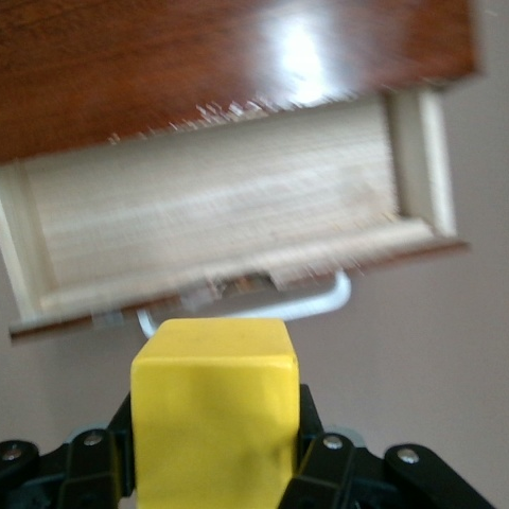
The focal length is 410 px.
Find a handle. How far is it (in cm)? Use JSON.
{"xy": [332, 299], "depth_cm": 32.7}
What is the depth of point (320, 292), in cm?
32.8
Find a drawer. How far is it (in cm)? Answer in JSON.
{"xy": [287, 196], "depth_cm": 34.4}
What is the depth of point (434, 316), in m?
0.500
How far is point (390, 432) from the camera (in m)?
0.513
